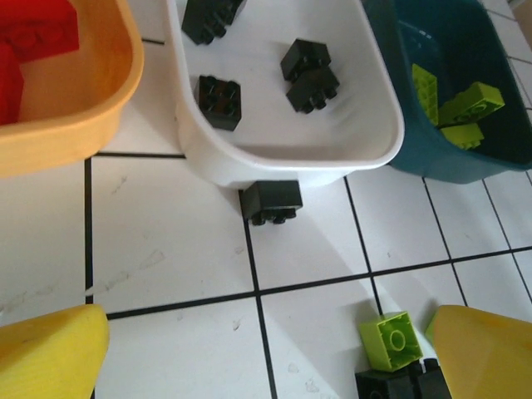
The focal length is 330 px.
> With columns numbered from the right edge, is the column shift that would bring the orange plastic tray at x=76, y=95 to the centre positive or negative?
negative
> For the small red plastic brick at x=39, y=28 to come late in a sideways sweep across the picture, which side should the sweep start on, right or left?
right
